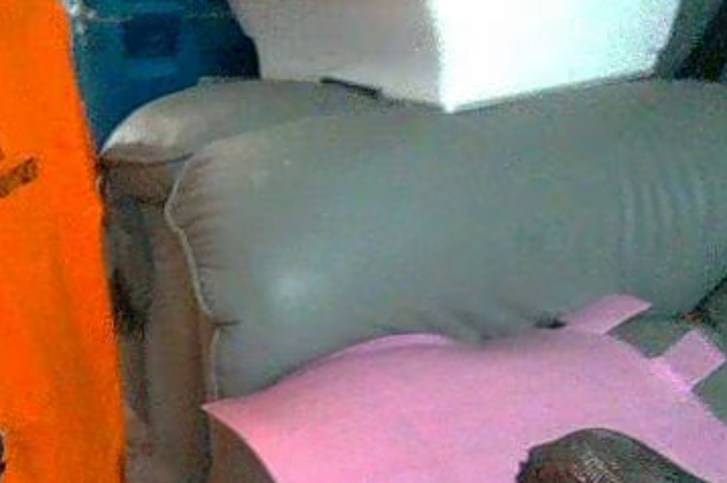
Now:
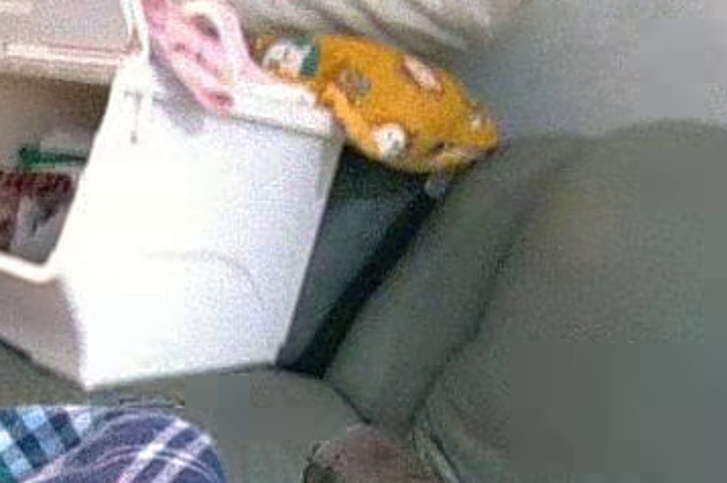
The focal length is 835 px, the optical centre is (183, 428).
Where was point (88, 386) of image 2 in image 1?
[449, 109]
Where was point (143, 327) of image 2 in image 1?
[507, 34]
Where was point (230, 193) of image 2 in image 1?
out of view
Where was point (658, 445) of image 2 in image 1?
out of view
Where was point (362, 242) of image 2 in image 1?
out of view
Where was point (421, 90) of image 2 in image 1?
out of view
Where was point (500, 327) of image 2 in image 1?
out of view
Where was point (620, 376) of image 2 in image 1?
out of view
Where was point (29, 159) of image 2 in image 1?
out of view
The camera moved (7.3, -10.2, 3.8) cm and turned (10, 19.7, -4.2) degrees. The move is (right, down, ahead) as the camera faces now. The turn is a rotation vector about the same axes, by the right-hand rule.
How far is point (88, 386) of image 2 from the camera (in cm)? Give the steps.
Same point in image 1: (449, 109)
Lens distortion: small
With the camera's turn undone = (449, 109) rotated by (-10, -19.7, 4.2) degrees = (163, 287)
Parallax in y = 287 - 386 = -99 px
Pixels from centre = 287 - 428 = -141 px
Depth = (focal length * move down - pixels from centre * move ahead) / parallax = (835 * (-10.2) - (-141) * 3.8) / (-99) = (-8517 - (-535.8)) / (-99) = -7981.2 / (-99) = 80.6 cm
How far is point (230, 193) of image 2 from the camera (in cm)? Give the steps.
Same point in image 1: out of view, so can't triangulate
Depth ~ 81.2 cm
